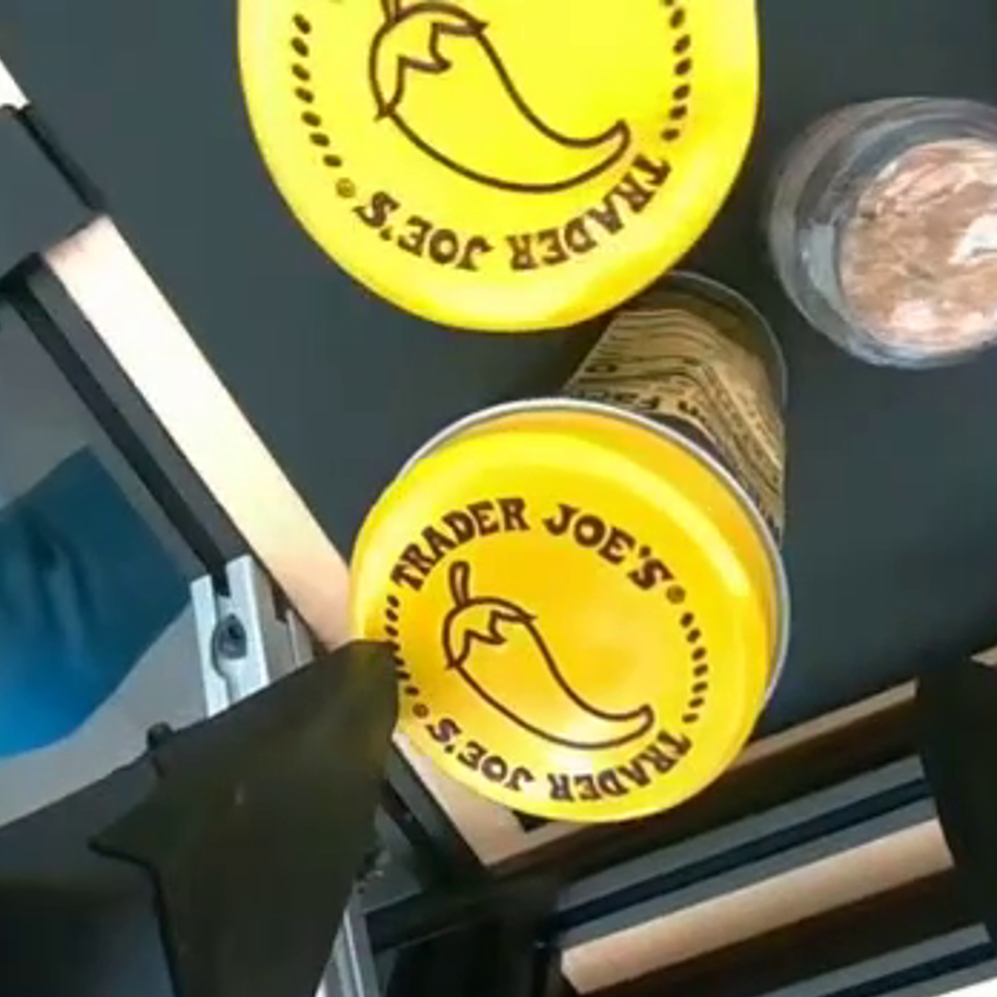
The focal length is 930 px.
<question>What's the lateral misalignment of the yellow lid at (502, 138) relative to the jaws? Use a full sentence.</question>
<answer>Centering the tool tip on the yellow lid at (502, 138) calls for a sideways translation of 1.7cm to the left.</answer>
